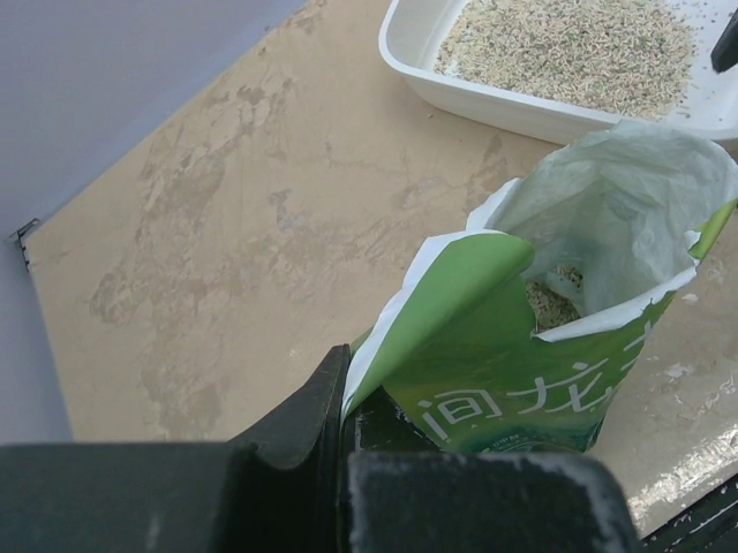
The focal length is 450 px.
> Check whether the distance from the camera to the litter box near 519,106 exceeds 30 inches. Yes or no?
No
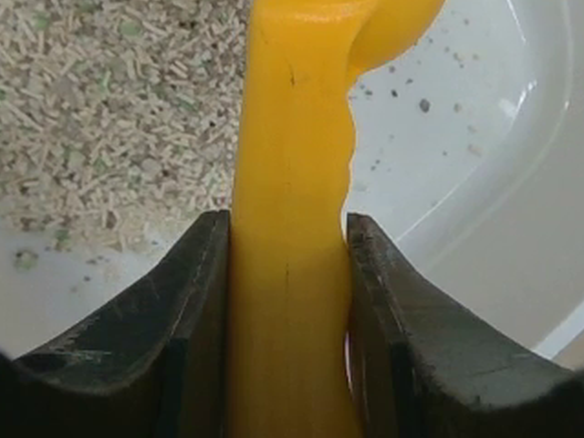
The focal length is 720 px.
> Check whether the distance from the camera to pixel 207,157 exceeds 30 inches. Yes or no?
No
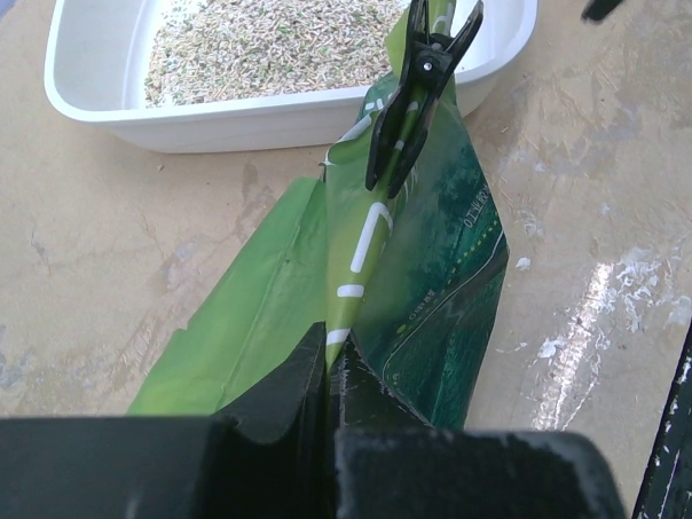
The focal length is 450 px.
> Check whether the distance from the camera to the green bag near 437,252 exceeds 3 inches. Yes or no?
Yes
